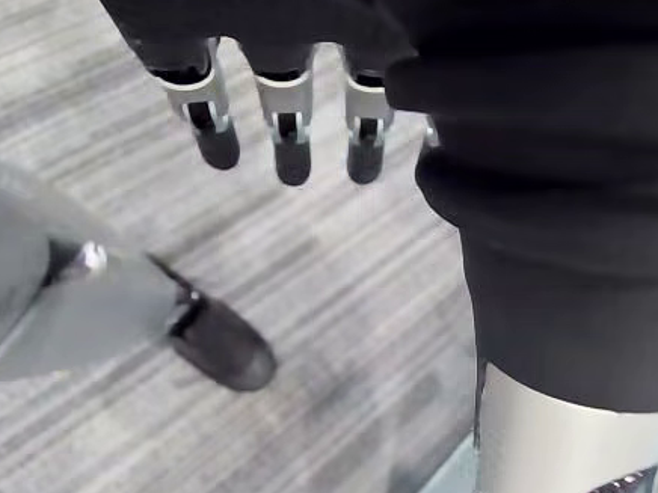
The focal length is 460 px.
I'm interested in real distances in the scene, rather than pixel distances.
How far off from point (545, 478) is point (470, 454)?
48.8 cm

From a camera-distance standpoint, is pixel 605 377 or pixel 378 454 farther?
pixel 378 454

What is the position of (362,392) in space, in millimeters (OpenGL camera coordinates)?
(41, -176, -539)

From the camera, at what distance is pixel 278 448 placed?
0.497 m

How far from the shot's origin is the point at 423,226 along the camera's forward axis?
1.996 ft

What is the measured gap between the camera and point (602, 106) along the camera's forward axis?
5.0 centimetres

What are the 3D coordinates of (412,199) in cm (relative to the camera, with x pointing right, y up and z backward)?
(11.1, 6.1, -61.2)

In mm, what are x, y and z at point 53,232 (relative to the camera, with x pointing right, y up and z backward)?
(-113, 5, -188)

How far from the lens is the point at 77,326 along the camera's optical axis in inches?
9.51

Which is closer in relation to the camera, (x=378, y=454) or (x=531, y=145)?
(x=531, y=145)

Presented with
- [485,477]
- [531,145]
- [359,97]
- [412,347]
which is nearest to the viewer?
[531,145]

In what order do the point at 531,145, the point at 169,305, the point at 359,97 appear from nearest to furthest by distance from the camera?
the point at 531,145 → the point at 359,97 → the point at 169,305

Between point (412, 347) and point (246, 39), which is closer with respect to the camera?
point (246, 39)

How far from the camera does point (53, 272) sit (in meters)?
0.187

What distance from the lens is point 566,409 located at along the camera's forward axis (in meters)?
0.069

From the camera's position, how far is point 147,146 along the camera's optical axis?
52.5 cm

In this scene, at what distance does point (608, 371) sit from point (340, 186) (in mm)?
528

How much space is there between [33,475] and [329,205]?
42.2 centimetres

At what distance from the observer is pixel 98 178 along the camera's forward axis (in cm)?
50.3

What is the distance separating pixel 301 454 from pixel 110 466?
197 mm

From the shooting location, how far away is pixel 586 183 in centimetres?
5.5

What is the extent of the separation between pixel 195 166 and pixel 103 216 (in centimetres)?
11.4

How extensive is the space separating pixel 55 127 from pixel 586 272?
1.869ft
